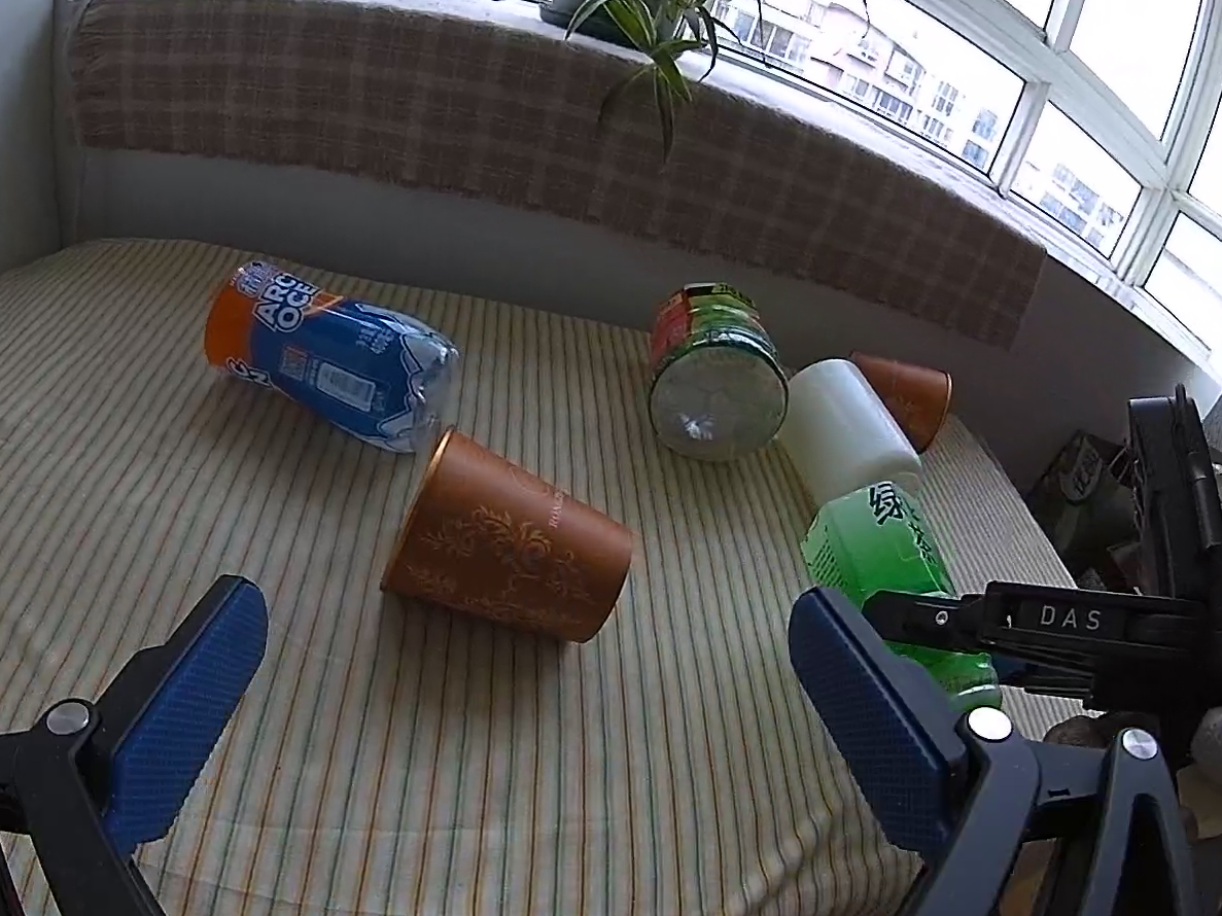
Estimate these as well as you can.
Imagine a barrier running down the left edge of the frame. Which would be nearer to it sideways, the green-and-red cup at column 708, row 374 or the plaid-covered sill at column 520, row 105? the plaid-covered sill
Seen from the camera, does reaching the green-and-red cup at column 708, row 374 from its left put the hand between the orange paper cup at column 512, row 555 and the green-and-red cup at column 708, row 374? yes
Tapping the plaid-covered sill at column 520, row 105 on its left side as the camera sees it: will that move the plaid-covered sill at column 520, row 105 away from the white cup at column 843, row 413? no
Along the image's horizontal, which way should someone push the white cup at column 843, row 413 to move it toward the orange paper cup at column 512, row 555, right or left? left
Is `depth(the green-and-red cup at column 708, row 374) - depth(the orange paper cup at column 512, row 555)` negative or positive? positive
